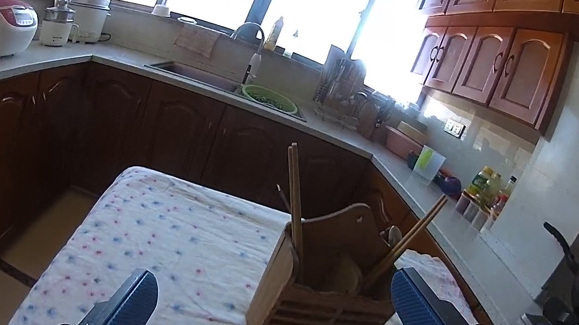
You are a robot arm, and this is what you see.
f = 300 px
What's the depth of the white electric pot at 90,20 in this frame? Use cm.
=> 124.2
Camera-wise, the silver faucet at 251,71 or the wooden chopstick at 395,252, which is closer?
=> wooden chopstick
